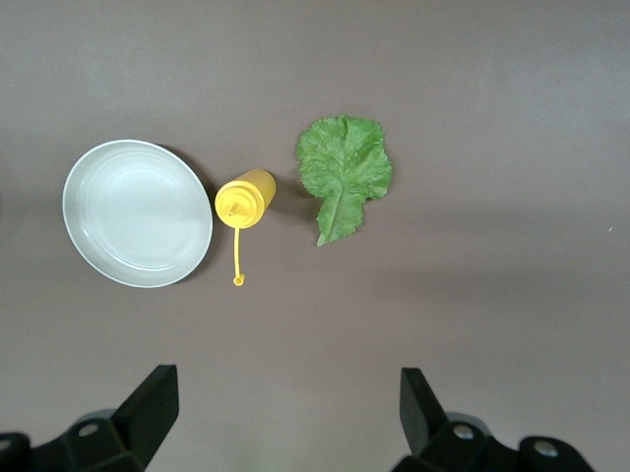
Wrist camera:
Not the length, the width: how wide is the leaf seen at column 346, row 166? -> 10.8 cm
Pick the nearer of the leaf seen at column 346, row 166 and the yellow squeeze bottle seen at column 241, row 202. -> The yellow squeeze bottle
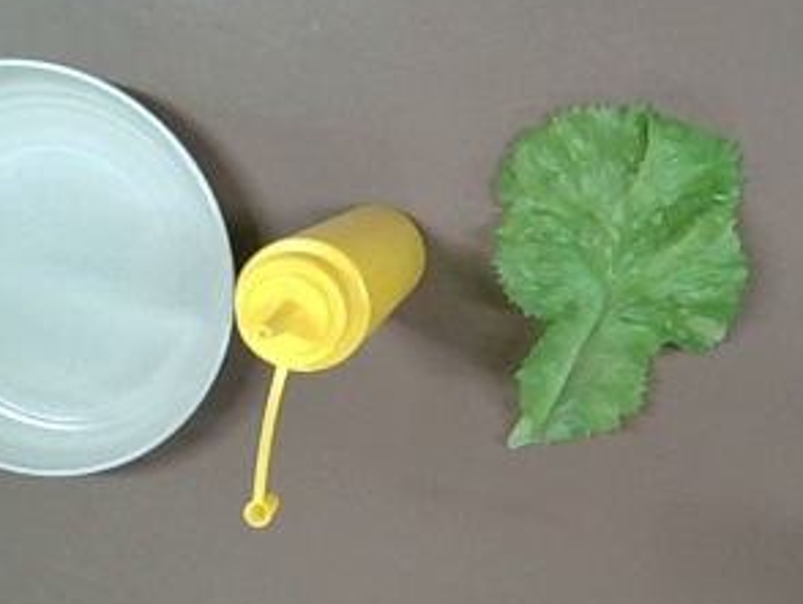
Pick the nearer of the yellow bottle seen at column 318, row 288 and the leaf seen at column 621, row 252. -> The yellow bottle
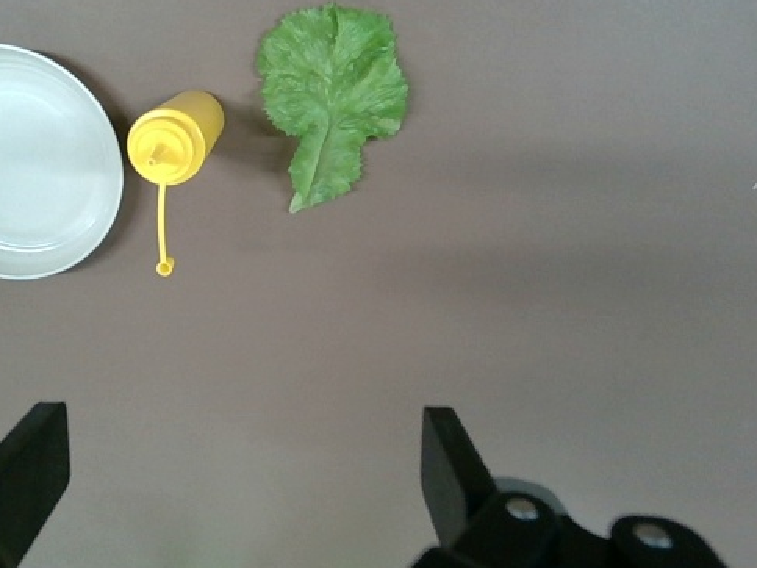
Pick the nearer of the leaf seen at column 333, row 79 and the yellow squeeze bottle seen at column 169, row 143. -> The yellow squeeze bottle
